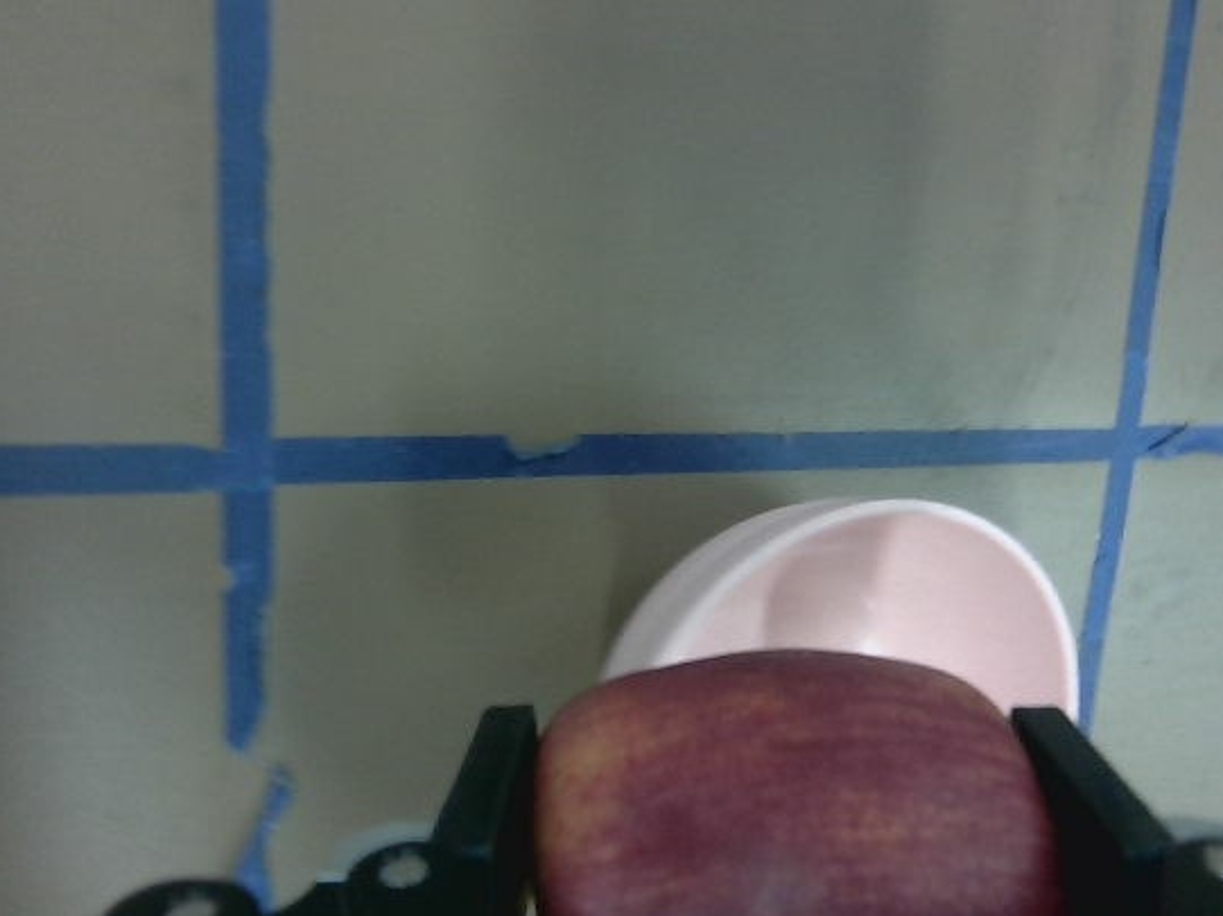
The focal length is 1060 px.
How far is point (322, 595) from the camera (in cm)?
22.7
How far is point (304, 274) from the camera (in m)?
0.212
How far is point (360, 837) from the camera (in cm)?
24.0
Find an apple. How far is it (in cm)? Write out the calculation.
Location: (796, 844)
Opposite edges: (536, 850), (1054, 850)
Apparent span = 1054 - 536 = 518 px
Real span: about 6.3 cm
Depth = focal length * real span / apparent span = 1060 * 6.3 / 518 = 12.9 cm
